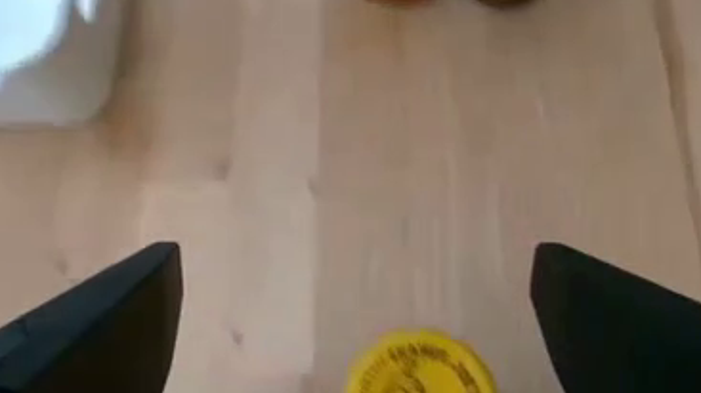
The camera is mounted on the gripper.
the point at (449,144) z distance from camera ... 33.2 cm
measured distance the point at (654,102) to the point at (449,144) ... 11.1 cm
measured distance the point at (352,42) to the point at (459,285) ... 14.6 cm
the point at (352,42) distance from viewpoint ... 35.1 cm
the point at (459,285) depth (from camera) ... 31.0 cm
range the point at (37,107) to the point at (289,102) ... 13.2 cm
